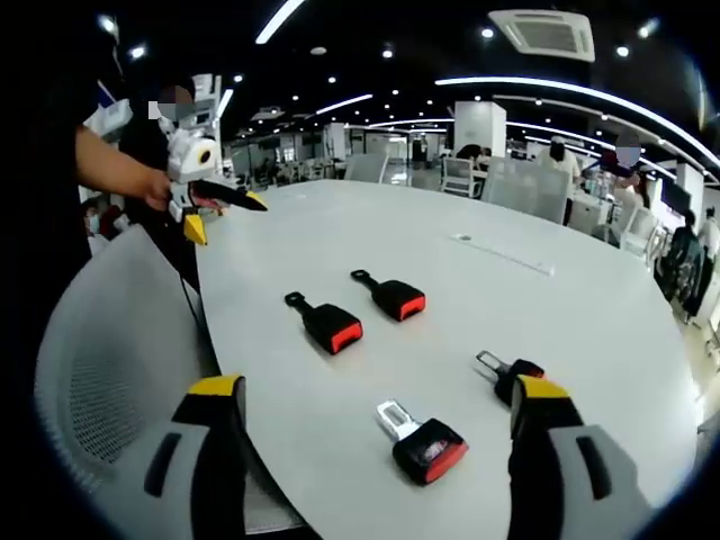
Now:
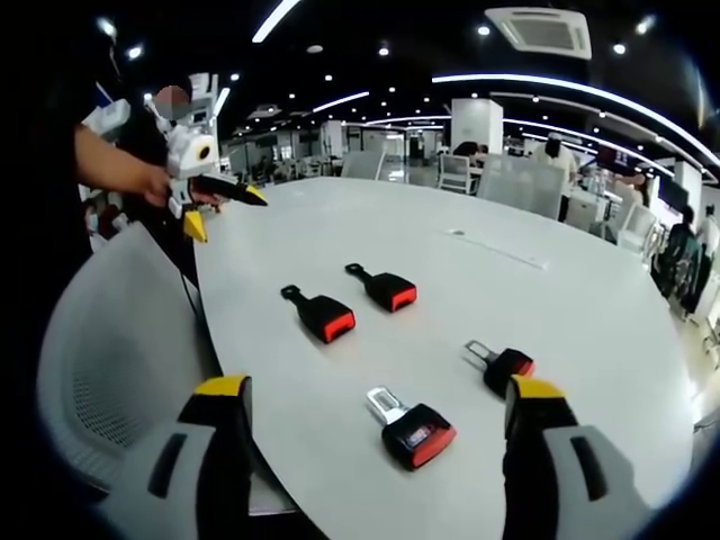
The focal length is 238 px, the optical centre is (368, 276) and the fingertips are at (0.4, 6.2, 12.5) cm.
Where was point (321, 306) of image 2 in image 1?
[327, 315]
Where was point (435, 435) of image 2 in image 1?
[448, 451]
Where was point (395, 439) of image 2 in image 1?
[407, 455]
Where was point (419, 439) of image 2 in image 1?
[432, 455]
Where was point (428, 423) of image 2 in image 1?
[440, 439]
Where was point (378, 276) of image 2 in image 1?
[385, 283]
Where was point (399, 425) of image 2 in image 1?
[411, 441]
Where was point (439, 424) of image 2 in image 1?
[452, 440]
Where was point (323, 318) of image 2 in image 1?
[329, 329]
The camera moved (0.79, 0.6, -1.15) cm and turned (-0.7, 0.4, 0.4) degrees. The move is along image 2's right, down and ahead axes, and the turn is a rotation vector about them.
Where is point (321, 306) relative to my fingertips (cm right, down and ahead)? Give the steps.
Same point in image 1: (327, 315)
Lens distortion: small
Corrected for the turn = (327, 315) rotated by (0.7, -0.4, -0.4) degrees = (326, 312)
Parallax in y = 312 - 306 = 6 px, too small to triangulate
Depth ≈ 29.6 cm
Right of the camera ≈ -6.0 cm
Down from the camera ≈ 3.8 cm
Offset = (right, down, depth) - fingertips = (-6.0, 3.8, 29.6) - (0.4, 6.2, 12.5) = (-6.4, -2.4, 17.1) cm
Between the fingers? no
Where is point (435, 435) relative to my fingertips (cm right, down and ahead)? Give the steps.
Same point in image 1: (448, 451)
Lens distortion: too large to triangulate
Depth ≈ 15.2 cm
Right of the camera ≈ 5.4 cm
Down from the camera ≈ 12.7 cm
Offset = (right, down, depth) - fingertips = (5.4, 12.7, 15.2) - (0.4, 6.2, 12.5) = (5.0, 6.5, 2.7) cm
Between the fingers? no
